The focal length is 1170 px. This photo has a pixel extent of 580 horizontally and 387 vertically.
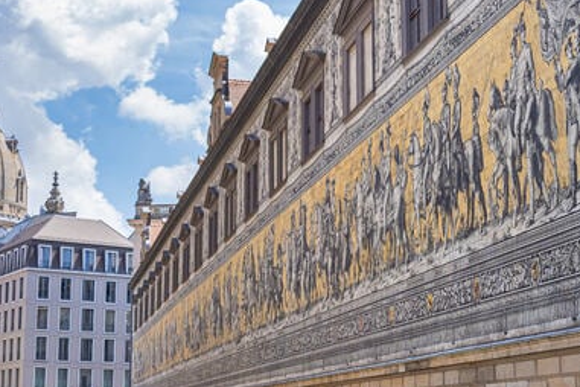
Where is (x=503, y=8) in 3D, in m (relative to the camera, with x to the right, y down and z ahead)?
(3.12, -2.71, 17.04)

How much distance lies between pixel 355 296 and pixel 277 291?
8.36 metres

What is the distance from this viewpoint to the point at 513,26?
1654 cm

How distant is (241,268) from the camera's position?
3888 centimetres

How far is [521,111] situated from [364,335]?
8.69 meters

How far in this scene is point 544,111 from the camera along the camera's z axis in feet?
50.2

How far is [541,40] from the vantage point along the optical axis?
1554cm

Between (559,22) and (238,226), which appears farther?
(238,226)

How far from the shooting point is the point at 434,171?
19599mm

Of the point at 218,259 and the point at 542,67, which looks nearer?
the point at 542,67

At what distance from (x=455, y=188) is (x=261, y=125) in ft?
60.3

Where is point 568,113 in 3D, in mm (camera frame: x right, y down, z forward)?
(3497, -1002, 14569)

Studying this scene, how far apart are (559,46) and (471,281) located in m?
4.35

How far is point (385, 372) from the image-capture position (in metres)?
22.0

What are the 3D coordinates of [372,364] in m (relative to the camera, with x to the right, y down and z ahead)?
(1.61, 3.33, 22.83)

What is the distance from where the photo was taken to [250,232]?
37.7m

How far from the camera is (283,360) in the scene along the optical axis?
31.2 m

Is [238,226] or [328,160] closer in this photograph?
[328,160]

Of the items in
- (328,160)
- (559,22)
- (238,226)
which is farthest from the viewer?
(238,226)

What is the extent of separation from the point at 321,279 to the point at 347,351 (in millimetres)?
2990

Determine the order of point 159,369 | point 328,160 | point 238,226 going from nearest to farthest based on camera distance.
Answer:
point 328,160 < point 238,226 < point 159,369

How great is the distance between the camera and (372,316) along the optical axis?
23044 mm

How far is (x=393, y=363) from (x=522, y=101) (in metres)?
7.12
